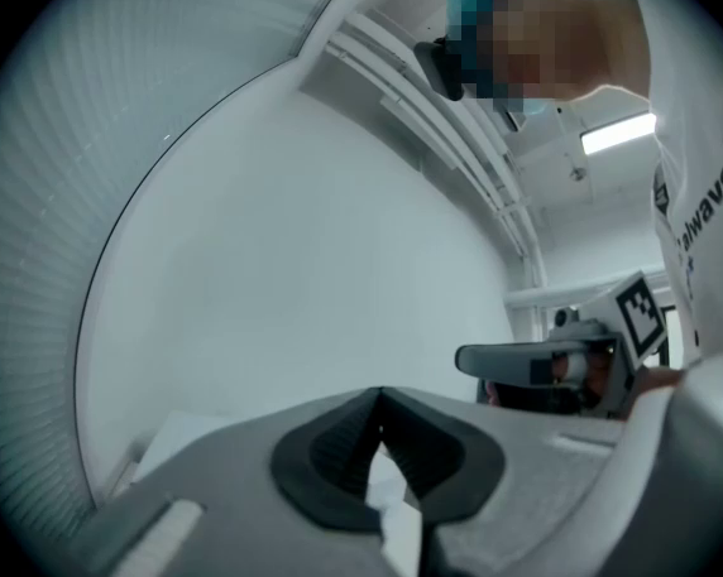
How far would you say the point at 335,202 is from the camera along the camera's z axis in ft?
2.86

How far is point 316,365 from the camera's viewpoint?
0.68 metres

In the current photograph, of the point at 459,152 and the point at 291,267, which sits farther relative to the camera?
the point at 459,152

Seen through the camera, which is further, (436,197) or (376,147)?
(436,197)

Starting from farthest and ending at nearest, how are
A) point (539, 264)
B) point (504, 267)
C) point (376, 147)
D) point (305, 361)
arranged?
point (504, 267) → point (539, 264) → point (376, 147) → point (305, 361)

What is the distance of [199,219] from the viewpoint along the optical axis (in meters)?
0.49

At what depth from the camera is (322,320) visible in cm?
73.1

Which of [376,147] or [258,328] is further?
[376,147]

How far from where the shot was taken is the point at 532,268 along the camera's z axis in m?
2.20

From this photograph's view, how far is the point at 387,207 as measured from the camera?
110.0cm

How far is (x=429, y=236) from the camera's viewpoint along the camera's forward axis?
1.31 meters

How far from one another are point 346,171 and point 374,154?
14.28 inches

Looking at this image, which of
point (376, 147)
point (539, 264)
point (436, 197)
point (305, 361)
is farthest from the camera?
point (539, 264)

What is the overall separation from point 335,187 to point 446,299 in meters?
1.04

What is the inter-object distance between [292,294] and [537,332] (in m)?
3.08

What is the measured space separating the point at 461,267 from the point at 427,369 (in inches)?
38.60

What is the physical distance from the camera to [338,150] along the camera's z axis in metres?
0.94

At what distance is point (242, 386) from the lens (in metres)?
0.50

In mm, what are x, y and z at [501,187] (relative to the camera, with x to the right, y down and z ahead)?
(1410, -1052, 1549)

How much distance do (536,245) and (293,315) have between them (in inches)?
119.65

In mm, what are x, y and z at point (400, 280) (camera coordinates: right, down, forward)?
(214, -43, 1042)

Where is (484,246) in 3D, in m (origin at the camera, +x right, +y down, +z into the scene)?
(1.489, -0.519, 2.040)

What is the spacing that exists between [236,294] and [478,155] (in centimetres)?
202.5
